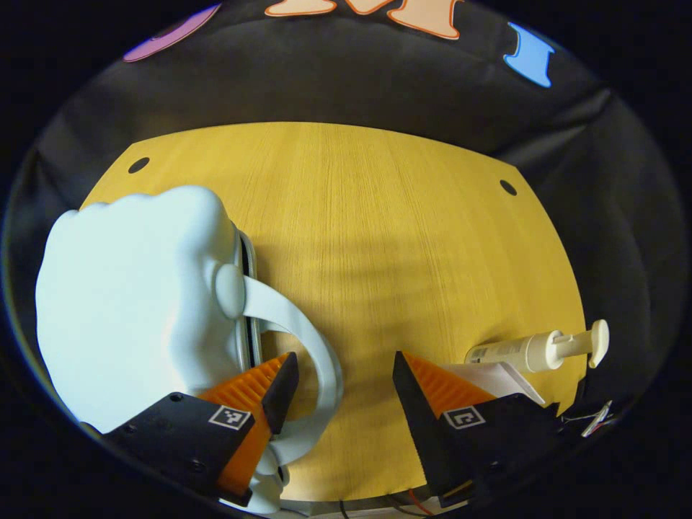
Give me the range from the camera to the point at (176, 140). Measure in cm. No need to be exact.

36 centimetres

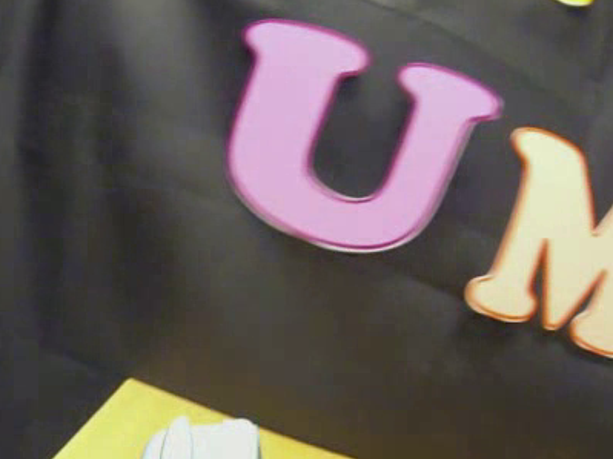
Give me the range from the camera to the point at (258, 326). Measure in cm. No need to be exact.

67 centimetres

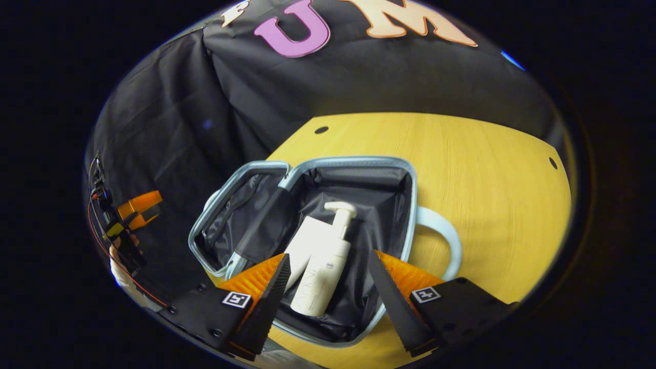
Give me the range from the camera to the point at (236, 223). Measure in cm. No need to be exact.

33 centimetres

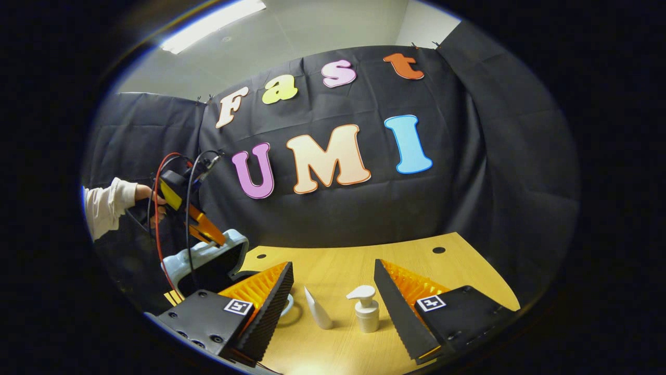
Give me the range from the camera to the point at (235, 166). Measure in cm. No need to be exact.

92 centimetres

